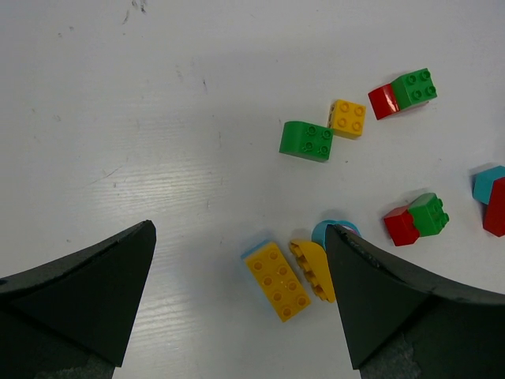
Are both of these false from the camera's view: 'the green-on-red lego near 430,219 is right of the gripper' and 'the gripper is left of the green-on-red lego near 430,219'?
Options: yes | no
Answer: no
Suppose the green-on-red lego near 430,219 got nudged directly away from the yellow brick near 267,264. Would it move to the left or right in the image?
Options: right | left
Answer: right
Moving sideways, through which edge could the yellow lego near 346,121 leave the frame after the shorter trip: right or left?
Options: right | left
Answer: right
